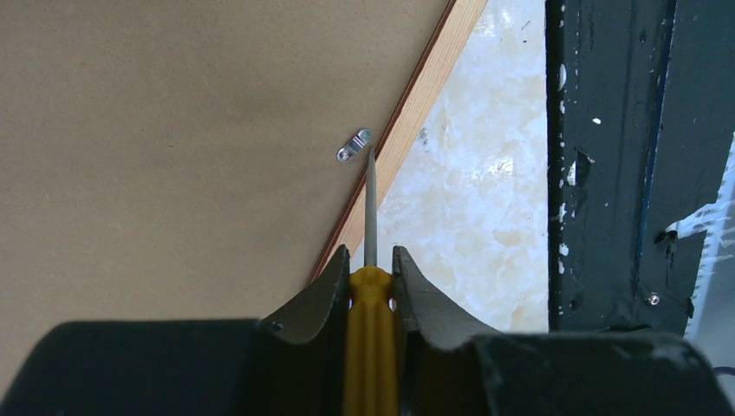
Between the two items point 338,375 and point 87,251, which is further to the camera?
point 87,251

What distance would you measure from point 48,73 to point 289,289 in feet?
0.553

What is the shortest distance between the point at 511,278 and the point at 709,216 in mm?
150

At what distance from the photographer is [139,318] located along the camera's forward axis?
242 mm

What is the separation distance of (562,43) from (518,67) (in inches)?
1.05

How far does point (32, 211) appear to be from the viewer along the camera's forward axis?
0.201 metres

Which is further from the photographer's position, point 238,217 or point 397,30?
point 238,217

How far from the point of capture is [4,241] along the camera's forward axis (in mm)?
206

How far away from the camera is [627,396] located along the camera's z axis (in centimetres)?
3.0

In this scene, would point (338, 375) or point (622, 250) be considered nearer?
point (338, 375)

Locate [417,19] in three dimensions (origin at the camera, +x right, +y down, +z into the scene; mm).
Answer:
(22, -94, 186)

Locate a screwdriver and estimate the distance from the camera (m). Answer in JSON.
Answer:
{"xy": [371, 314], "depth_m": 0.101}

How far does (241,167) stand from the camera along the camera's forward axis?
0.677 ft

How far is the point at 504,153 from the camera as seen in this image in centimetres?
23.5

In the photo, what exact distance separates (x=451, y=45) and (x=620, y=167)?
15.2 centimetres

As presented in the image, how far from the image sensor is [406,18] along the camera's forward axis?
0.607 ft

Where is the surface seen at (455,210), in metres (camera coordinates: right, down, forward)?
(0.054, 0.001, 0.248)

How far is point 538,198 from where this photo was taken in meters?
0.254
